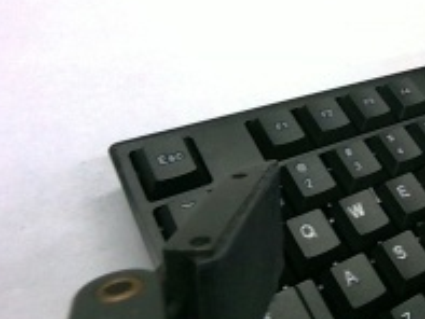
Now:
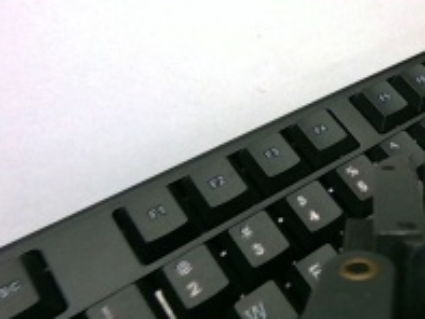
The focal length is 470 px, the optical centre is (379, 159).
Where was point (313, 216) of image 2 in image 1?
[400, 151]
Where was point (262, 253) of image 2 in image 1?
[360, 169]
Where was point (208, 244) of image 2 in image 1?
[320, 155]
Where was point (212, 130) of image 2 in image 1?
[308, 86]
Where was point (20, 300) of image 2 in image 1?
[183, 166]
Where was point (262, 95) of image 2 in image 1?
[348, 68]
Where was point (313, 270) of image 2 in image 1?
[399, 189]
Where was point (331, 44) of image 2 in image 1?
[404, 39]
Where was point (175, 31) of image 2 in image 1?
[280, 8]
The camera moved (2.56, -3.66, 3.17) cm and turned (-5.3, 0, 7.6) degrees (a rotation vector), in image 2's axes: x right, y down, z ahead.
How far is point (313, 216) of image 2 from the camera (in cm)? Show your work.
Match in image 1: (400, 151)
Lens distortion: small
With the camera's turn undone = (400, 151) rotated by (5.3, 0, -7.6) degrees = (396, 105)
Disparity in y = 105 - 216 = -111 px
Pixels from centre = 105 - 159 = -54 px
Depth = (focal length * move down - pixels from centre * move ahead) / disparity = (470 * (-3.66) - (-54) * 3.17) / (-111) = (-1720.2 - (-171.18)) / (-111) = -1549.02 / (-111) = 14.0 cm
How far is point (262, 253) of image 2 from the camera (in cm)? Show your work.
Match in image 1: (360, 169)
Lens distortion: small
With the camera's turn undone = (360, 169) rotated by (5.3, 0, -7.6) degrees = (359, 128)
Disparity in y = 128 - 253 = -125 px
Pixels from centre = 128 - 159 = -31 px
Depth = (focal length * move down - pixels from centre * move ahead) / disparity = (470 * (-3.66) - (-31) * 3.17) / (-125) = (-1720.2 - (-98.27)) / (-125) = -1621.93 / (-125) = 13.0 cm
